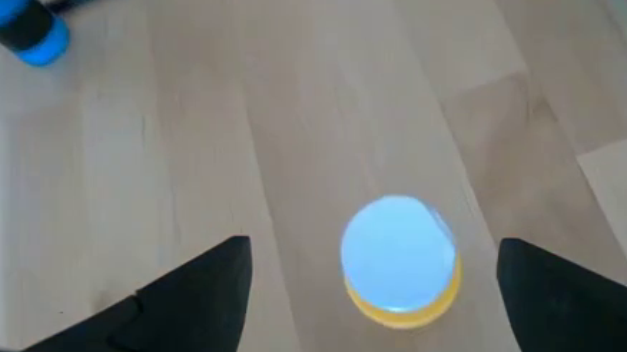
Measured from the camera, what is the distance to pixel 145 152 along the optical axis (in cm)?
24.9

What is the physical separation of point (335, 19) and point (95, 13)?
0.153 meters

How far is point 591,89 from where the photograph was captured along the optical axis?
0.684 ft

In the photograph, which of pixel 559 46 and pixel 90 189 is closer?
pixel 559 46

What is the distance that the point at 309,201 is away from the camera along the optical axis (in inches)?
8.66

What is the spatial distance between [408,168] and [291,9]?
11.6 centimetres

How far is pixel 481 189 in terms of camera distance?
20.4cm

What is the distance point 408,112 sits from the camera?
225 millimetres

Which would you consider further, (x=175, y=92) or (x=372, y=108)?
(x=175, y=92)

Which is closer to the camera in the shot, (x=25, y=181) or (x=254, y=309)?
(x=254, y=309)

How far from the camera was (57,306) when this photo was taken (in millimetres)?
229

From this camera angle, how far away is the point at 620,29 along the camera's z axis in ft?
0.707

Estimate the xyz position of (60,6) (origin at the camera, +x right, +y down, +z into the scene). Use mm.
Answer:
(-157, -105, 295)

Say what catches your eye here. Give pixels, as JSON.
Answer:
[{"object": "yellow bottle", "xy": [398, 261]}]

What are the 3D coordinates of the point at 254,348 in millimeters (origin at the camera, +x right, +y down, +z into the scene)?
(-26, 75, 202)

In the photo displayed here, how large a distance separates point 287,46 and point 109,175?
11.6 centimetres

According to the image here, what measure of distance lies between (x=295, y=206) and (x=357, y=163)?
0.036m

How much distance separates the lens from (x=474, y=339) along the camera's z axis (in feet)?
0.604
